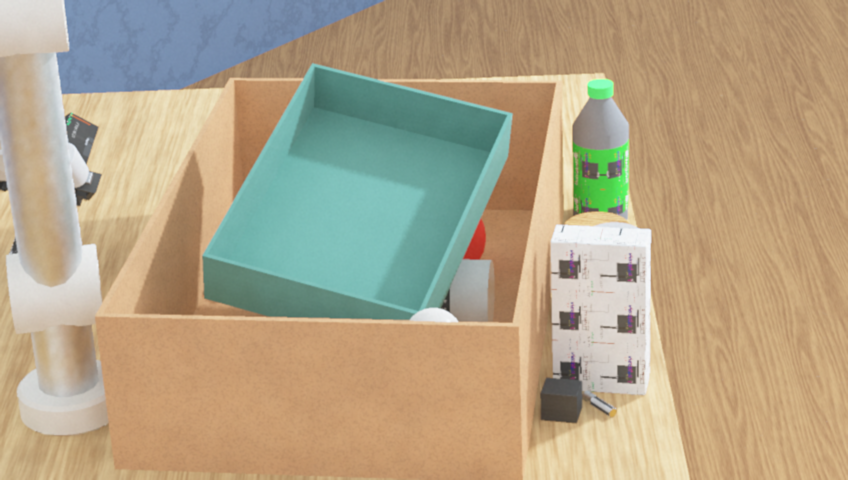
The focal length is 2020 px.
Give the depth of the bottle near x=600, y=154 relative to the camera.
Options: 0.66 m | 1.25 m | 2.36 m
Answer: 2.36 m
Give the depth of the bin near x=357, y=202 relative to the camera.
Options: 2.17 m | 3.80 m | 1.24 m | 0.70 m
Answer: 2.17 m
Give the depth of the battery near x=599, y=404 relative to the camera.
Options: 2.02 m | 1.17 m
Answer: 2.02 m
Give the depth of the box near x=601, y=307 relative to the camera.
Options: 1.33 m | 2.02 m
Answer: 2.02 m
